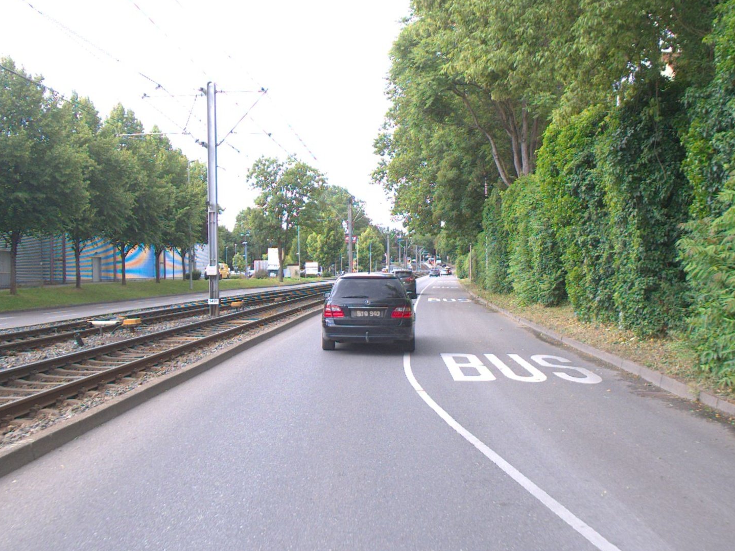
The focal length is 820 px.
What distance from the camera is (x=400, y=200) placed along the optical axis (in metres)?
61.6

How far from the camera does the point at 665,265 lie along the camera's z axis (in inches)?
584

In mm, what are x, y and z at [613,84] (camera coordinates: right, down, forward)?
(4402, -3268, 14792)

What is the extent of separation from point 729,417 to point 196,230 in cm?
6897

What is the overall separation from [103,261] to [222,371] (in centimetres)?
7039

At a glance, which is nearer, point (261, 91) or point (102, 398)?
point (102, 398)

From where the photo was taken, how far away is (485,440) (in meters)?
7.49

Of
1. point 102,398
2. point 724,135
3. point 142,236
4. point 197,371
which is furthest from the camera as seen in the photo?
point 142,236

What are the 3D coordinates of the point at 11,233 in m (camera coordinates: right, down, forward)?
(-20.00, -2.25, 46.10)

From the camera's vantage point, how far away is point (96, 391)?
32.8 feet

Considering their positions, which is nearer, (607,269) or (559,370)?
(559,370)

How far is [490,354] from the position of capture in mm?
15378

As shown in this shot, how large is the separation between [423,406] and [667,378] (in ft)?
13.3

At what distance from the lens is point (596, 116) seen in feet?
60.7

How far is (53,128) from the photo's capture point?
45.5m

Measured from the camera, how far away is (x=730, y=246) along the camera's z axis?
9.30 meters

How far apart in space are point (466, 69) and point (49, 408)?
743 cm

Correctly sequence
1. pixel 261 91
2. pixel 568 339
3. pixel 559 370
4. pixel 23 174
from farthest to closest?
pixel 23 174 → pixel 261 91 → pixel 568 339 → pixel 559 370

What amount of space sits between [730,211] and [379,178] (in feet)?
191

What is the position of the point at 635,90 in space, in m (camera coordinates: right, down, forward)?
(5.01, -3.31, 15.49)

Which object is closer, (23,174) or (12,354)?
(12,354)

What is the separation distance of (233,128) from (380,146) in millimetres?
41372

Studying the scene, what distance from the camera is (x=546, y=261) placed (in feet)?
89.8
